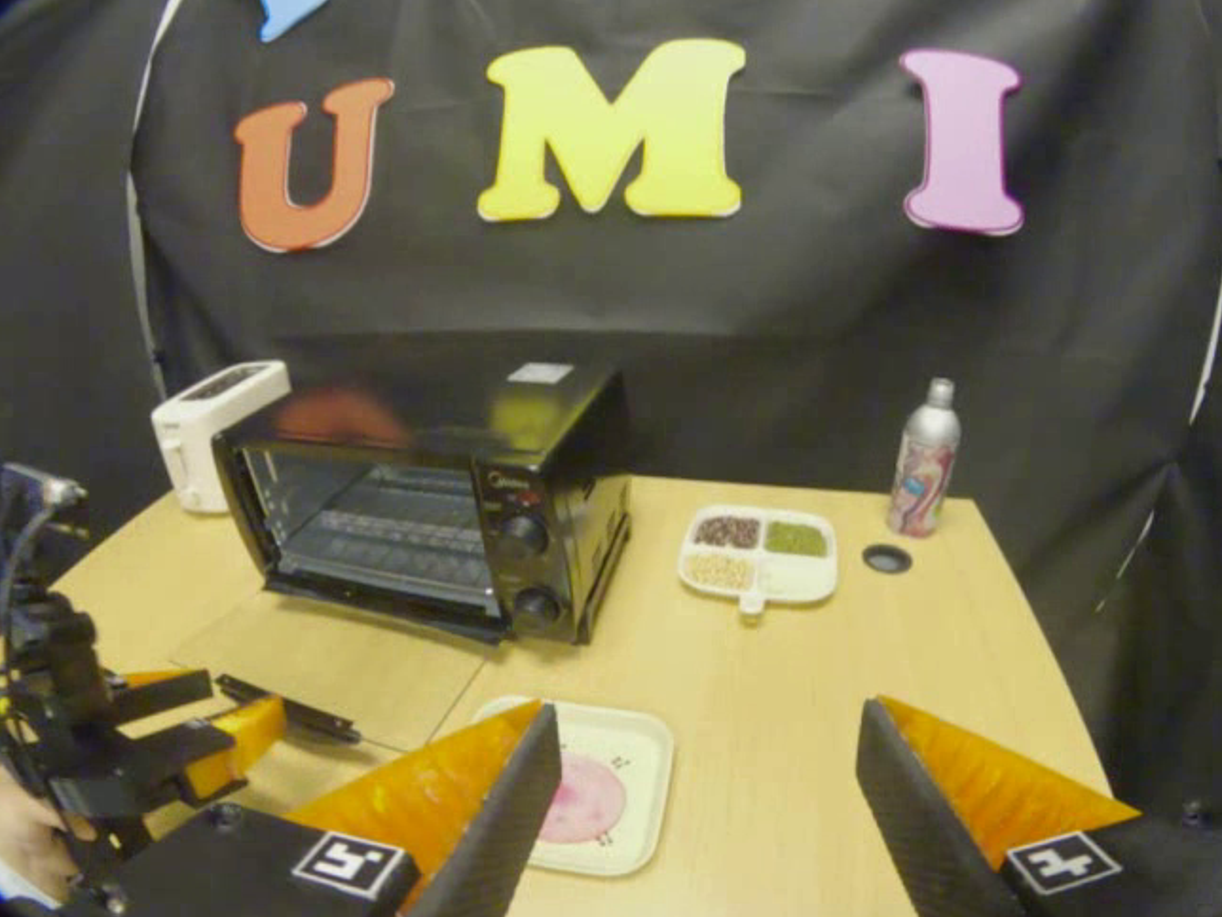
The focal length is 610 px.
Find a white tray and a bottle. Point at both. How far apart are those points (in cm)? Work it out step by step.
White tray: at (794, 580), depth ≈ 59.4 cm
Bottle: at (928, 441), depth ≈ 61.6 cm
Gap in the image plane ≈ 21.7 cm
Depth gap = 61.6 − 59.4 = 2.2 cm
Total distance = √(gap in the image plane² + depth gap²) = √(21.7² + 2.2²) = 21.8 cm
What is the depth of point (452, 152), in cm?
68.5
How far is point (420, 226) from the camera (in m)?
0.739
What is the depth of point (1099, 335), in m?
0.705
